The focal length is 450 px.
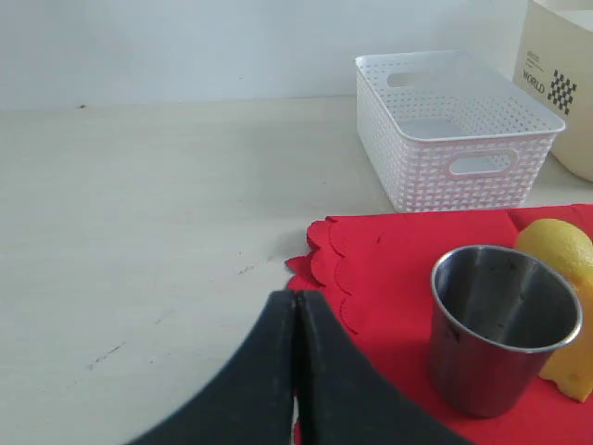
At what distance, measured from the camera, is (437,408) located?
283 millimetres

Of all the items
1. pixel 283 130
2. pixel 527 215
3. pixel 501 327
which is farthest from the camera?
pixel 283 130

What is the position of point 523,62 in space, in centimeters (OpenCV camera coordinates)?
(28.3, -17.2, 57.1)

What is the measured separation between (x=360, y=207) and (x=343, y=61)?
11.05 inches

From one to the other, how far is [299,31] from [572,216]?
397mm

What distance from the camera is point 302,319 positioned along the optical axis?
0.10 m

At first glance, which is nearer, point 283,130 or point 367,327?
point 367,327

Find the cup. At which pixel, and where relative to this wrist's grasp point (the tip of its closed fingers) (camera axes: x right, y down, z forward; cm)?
[500,325], offset (13.1, 4.8, 17.7)

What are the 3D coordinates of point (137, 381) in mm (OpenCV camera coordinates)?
(-104, 119, 305)

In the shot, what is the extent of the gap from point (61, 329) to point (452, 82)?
0.50 metres

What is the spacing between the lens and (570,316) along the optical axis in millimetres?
248

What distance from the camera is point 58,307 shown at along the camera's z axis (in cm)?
35.8

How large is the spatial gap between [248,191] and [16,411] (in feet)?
0.88

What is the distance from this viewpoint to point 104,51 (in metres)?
0.61

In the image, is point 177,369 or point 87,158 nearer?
point 177,369

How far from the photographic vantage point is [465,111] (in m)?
0.56

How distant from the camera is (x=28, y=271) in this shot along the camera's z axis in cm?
39.1

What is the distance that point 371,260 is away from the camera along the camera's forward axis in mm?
380
